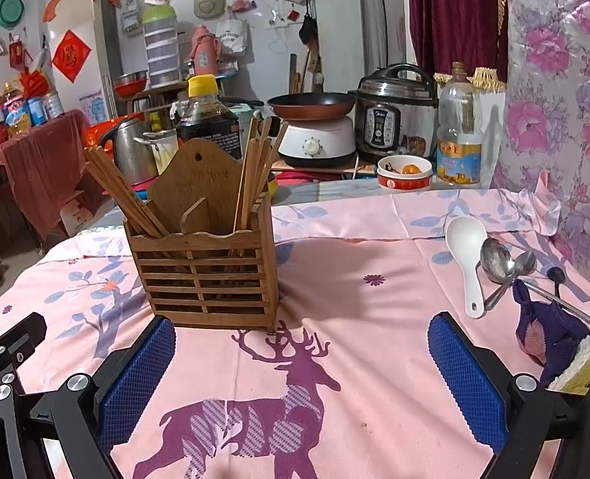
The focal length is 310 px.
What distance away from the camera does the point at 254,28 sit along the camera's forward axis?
192.1 centimetres

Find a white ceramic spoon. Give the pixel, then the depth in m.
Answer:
(469, 260), 0.383 m

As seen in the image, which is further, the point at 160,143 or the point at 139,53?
the point at 139,53

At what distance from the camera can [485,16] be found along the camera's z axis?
405mm

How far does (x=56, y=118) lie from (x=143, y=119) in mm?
614

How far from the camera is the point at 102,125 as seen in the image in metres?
1.699

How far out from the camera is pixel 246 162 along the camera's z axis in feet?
0.803

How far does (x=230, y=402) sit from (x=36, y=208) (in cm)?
177.5

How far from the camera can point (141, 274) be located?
311 mm

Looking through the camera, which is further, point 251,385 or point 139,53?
point 139,53

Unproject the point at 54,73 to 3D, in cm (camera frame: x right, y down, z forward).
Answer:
(-195.3, -130.9, 168.0)

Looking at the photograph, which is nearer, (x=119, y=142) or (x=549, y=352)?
(x=549, y=352)

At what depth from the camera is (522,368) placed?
219 mm

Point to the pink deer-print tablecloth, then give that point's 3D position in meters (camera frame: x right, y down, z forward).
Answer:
(352, 310), at (0.063, 0.079, 0.335)

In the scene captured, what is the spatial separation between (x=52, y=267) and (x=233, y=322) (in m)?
0.450

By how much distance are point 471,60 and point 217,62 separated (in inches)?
67.58

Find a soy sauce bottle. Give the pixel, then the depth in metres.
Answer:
(205, 113), 0.313 metres

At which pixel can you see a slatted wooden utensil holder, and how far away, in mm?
(205, 272), 303 mm

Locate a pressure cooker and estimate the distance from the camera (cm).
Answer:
[395,113], 75.1 cm

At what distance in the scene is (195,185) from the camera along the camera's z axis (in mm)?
325

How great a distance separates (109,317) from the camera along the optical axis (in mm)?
345

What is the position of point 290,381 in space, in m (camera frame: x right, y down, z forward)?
(-0.005, 0.128, 0.260)

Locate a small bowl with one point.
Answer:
(404, 171)
